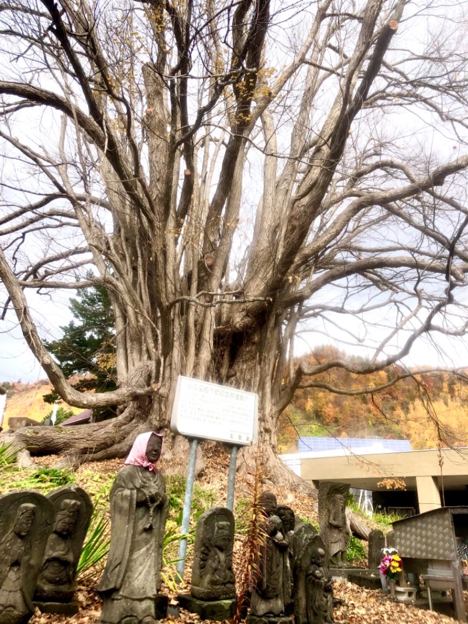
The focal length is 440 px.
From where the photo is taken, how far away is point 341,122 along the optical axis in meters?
6.95

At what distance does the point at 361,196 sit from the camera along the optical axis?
9930 millimetres

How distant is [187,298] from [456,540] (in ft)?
17.1

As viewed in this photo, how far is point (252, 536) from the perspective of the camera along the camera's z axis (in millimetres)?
3506

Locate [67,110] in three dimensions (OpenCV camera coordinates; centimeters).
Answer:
(-264, -319, 691)

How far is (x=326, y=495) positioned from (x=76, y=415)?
63.6ft

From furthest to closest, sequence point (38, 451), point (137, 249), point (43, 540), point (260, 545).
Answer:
point (137, 249) → point (38, 451) → point (260, 545) → point (43, 540)

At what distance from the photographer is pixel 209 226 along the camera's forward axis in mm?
10094

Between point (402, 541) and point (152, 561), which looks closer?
point (152, 561)

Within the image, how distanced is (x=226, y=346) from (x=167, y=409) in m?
2.53

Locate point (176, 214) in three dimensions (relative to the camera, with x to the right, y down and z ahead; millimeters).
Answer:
(-1146, -1958, 8758)

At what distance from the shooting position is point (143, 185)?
681 cm

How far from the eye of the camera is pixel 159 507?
365 centimetres

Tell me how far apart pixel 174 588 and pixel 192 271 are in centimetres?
659

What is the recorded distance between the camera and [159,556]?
11.6 ft

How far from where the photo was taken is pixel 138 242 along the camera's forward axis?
9.50m

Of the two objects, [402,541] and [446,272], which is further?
[446,272]

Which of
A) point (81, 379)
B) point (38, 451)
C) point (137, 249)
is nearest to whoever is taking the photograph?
point (38, 451)

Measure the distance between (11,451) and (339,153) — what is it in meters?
7.52

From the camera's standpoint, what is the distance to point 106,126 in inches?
230

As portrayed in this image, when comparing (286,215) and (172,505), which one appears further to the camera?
(286,215)

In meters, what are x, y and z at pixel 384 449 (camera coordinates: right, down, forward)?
(7.68, 7.02, 22.22)

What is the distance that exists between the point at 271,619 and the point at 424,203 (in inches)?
301
